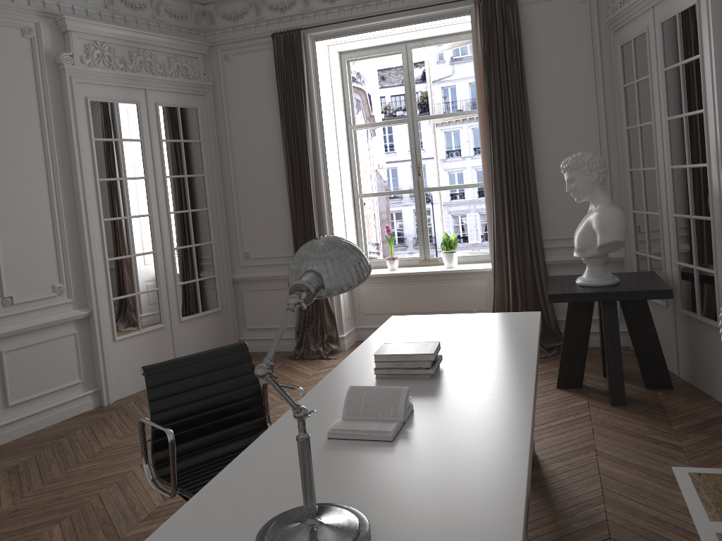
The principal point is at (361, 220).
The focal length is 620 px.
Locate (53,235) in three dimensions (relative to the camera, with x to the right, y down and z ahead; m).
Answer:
(-2.39, 0.12, 4.85)

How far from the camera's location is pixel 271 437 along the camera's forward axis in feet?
6.94

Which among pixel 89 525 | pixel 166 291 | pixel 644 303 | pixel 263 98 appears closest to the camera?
pixel 89 525

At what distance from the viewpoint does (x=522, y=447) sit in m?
1.85

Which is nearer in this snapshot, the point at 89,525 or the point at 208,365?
the point at 208,365

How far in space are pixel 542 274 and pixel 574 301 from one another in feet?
4.42

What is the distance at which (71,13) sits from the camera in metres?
5.07

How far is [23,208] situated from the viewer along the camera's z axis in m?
4.66

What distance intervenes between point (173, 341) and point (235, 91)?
2505 mm

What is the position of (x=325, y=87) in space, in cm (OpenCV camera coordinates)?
(-35, -130, 613)

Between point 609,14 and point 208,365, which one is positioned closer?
point 208,365

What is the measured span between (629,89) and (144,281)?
434 cm

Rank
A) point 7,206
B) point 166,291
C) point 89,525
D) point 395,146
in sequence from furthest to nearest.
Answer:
point 395,146 → point 166,291 → point 7,206 → point 89,525

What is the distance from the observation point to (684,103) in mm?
4031

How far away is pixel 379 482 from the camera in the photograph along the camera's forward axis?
5.64ft

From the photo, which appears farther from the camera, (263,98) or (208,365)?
(263,98)

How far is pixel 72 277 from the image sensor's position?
16.3ft

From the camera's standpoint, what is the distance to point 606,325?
4.12 metres

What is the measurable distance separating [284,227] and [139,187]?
144cm

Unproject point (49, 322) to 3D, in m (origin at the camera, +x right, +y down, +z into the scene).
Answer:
(-2.37, 0.78, 4.73)

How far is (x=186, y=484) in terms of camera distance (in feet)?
7.52

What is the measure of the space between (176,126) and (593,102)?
148 inches

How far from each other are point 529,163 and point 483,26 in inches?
49.1
